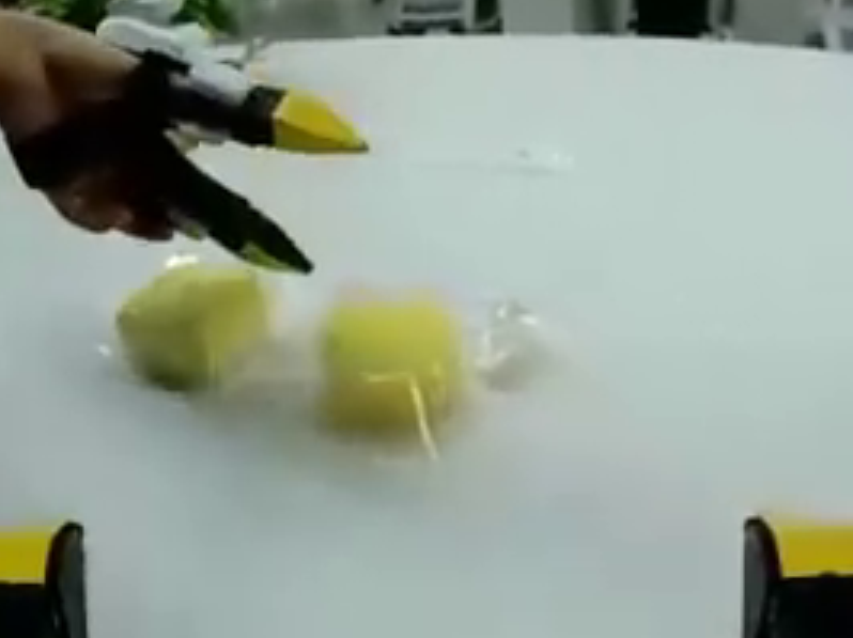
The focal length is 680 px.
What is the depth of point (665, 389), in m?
0.36
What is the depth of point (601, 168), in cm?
64.7
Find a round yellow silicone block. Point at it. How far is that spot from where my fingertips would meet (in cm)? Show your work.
Where the fingertips would meet: pixel (467, 512), depth ≈ 12.8 cm
Round yellow silicone block: pixel (386, 347), depth ≈ 36.6 cm
Forward = object depth - fingertip depth = 36.6 - 12.8 = 23.8 cm
Right of the fingertips ≈ -2.5 cm
Down from the fingertips ≈ 0.6 cm
Distance = √(forward² + right² + down²) = √(23.8² + (-2.5)² + 0.6²) = 23.9 cm
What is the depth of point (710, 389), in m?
0.35
